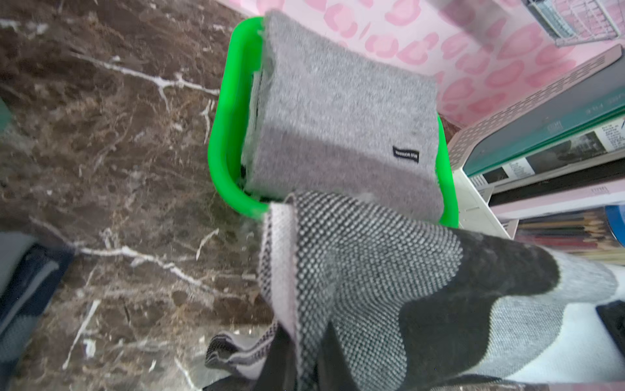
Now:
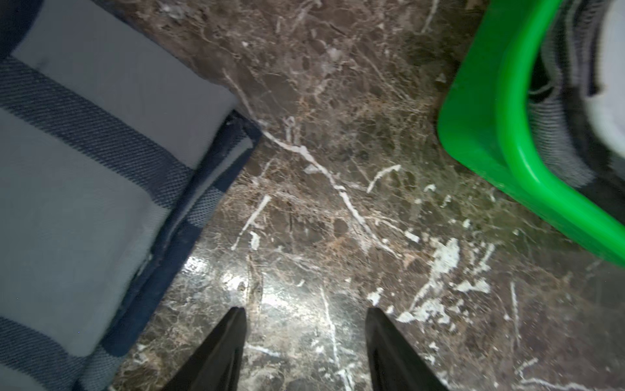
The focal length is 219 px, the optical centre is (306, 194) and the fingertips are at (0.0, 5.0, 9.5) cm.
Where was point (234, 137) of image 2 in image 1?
[35, 266]
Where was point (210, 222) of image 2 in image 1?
[31, 351]
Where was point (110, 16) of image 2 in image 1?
out of view
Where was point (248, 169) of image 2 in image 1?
[70, 285]
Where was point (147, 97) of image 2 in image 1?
out of view
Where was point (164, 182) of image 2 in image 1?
out of view
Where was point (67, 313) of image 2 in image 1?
out of view
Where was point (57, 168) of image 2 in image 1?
out of view
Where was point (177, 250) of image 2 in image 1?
out of view
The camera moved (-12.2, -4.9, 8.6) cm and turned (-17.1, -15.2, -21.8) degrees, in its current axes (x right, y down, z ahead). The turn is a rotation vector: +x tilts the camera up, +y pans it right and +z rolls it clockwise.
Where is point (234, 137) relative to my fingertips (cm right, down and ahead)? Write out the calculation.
Match in image 1: (35, 266)
Lens distortion: small
With the camera's turn undone = (35, 266) rotated by (17.1, 15.2, 21.8) degrees = (150, 119)
Shift in x = 150 − 234 = -84 px
Pixels from centre = 150 − 306 = -156 px
Depth = (focal length × move right − pixels from centre × move ahead) ÷ shift = (219 × (-12.2) − (-156) × 8.6) ÷ (-84) = (-2671.8 − (-1341.6)) ÷ (-84) = -1330.2 ÷ (-84) = 15.8 cm
Right of the camera ≈ -5.2 cm
Down from the camera ≈ -3.8 cm
From the fingertips = (right, down, depth) − fingertips = (-5.2, -3.8, 15.8) − (0.0, 5.0, 9.5) = (-5.2, -8.8, 6.3) cm
If I closed now, would that point be between the fingertips? no
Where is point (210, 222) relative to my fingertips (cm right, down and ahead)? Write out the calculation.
Match in image 1: (31, 351)
Lens distortion: small
With the camera's turn undone = (31, 351) rotated by (17.1, 15.2, 21.8) degrees = (143, 178)
Shift in x = 143 − 210 = -67 px
Pixels from centre = 143 − 306 = -163 px
Depth = (focal length × move right − pixels from centre × move ahead) ÷ shift = (219 × (-12.2) − (-163) × 8.6) ÷ (-67) = (-2671.8 − (-1401.8)) ÷ (-67) = -1270 ÷ (-67) = 19.0 cm
Right of the camera ≈ -8.3 cm
Down from the camera ≈ 2.2 cm
From the fingertips = (right, down, depth) − fingertips = (-8.3, 2.2, 19.0) − (0.0, 5.0, 9.5) = (-8.3, -2.8, 9.5) cm
If I closed now, would that point be between the fingertips? no
